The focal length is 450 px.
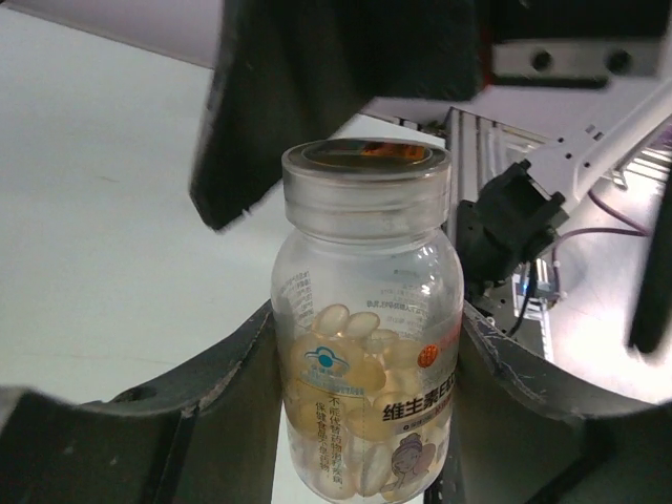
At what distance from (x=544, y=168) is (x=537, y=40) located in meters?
0.323

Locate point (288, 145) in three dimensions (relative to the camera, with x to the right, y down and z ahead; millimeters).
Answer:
(-13, -29, 126)

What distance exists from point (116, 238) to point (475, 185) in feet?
1.496

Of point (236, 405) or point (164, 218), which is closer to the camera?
point (236, 405)

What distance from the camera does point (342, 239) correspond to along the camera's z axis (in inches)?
3.87

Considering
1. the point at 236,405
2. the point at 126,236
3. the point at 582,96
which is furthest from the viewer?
the point at 582,96

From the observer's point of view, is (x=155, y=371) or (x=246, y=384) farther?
(x=155, y=371)

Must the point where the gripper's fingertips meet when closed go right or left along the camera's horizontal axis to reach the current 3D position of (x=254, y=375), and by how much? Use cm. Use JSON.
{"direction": "left", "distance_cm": 3.0}

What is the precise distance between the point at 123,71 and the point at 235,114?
2.040 feet

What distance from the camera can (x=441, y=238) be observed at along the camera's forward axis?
0.110 metres

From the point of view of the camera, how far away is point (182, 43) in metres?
0.719

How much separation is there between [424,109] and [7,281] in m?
0.597

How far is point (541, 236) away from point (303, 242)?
381 millimetres

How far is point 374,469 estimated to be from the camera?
11.3cm

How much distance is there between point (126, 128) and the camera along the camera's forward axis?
0.575m

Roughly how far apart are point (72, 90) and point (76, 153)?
0.114m

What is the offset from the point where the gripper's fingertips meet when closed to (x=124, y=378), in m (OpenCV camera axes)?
(-0.193, 0.089, 0.256)

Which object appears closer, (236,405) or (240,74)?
(236,405)

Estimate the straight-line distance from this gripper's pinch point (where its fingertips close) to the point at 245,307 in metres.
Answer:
0.333

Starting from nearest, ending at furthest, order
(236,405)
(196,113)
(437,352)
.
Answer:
(236,405), (437,352), (196,113)

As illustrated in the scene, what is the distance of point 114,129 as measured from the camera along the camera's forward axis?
570 mm

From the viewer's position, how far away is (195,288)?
466 mm

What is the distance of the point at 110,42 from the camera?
0.666m

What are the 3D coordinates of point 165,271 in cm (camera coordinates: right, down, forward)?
(-17.0, 1.9, 47.2)

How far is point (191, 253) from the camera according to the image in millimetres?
489

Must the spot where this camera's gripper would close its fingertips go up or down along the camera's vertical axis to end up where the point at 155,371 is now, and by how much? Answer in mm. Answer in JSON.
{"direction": "down", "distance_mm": 86}

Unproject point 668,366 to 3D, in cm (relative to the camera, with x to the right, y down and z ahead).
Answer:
(40.4, 14.0, 50.9)
